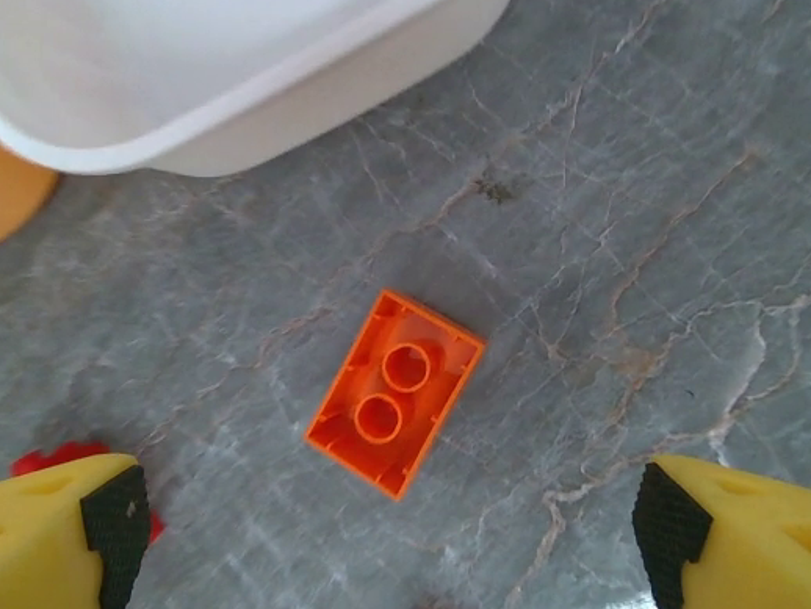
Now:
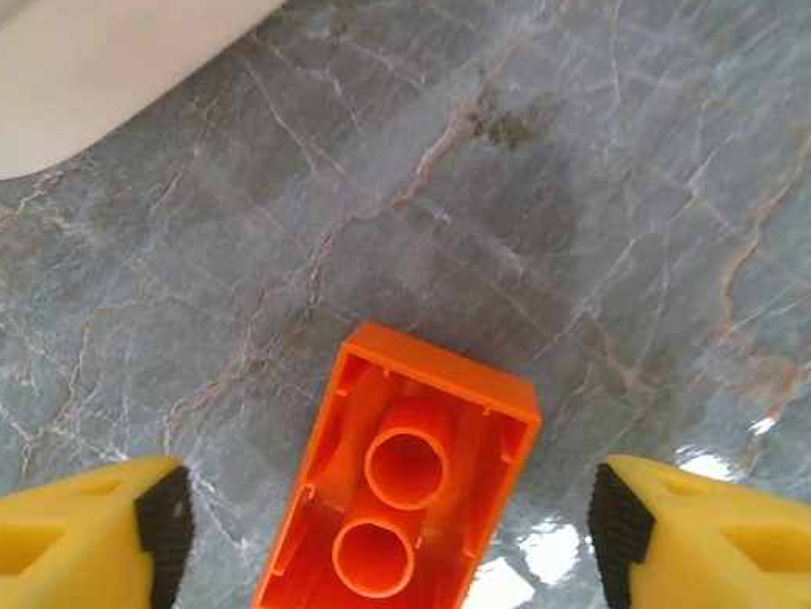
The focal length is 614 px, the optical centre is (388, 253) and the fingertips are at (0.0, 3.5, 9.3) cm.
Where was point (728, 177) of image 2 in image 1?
[623, 237]
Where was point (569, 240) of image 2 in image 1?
[525, 261]
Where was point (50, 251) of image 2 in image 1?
[213, 225]
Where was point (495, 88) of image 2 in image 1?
[494, 167]
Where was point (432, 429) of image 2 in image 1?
[424, 347]
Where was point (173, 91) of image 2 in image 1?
[308, 143]
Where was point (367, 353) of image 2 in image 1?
[394, 296]
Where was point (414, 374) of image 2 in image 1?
[419, 312]
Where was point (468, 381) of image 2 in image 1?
[451, 324]
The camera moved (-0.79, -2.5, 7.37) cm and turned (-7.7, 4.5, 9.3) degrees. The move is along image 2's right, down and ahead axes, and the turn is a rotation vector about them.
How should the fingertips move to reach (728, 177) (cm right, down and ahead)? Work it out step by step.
In image 1: (623, 237)
Lens distortion: small
Without the rotation = (623, 237) rotated by (7.7, -4.5, -9.3) degrees = (561, 122)
Shift in x = 561 - 728 = -167 px
Pixels from centre = 561 - 388 = 173 px
Depth = (focal length * move right - pixels from centre * move ahead) / shift = (614 * (-0.79) - 173 * 7.37) / (-167) = (-485.06 - 1275.01) / (-167) = -1760.07 / (-167) = 10.5 cm
Right of the camera = (x - centre x) * depth / focal length = (728 - 388) * 10.5 / 614 = 5.8 cm
Down from the camera = (y - centre y) * depth / focal length = (177 - 253) * 10.5 / 614 = -1.3 cm
Offset = (right, down, depth) - fingertips = (5.8, -1.3, 10.5) - (0.0, 3.5, 9.3) = (5.8, -4.8, 1.2) cm
Would closing now pinch that exact spot? no
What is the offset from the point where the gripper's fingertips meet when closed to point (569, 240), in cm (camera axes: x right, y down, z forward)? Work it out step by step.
In image 1: (525, 261)
Lens distortion: small
Without the rotation = (525, 261) rotated by (7.7, -4.5, -9.3) degrees = (469, 161)
Shift in x = 469 - 569 = -100 px
Pixels from centre = 469 - 388 = 81 px
Depth = (focal length * move right - pixels from centre * move ahead) / shift = (614 * (-0.79) - 81 * 7.37) / (-100) = (-485.06 - 596.97) / (-100) = -1082.03 / (-100) = 10.8 cm
Right of the camera = (x - centre x) * depth / focal length = (569 - 388) * 10.8 / 614 = 3.2 cm
Down from the camera = (y - centre y) * depth / focal length = (240 - 253) * 10.8 / 614 = -0.2 cm
Offset = (right, down, depth) - fingertips = (3.2, -0.2, 10.8) - (0.0, 3.5, 9.3) = (3.2, -3.7, 1.5) cm
Would closing now pinch that exact spot? no
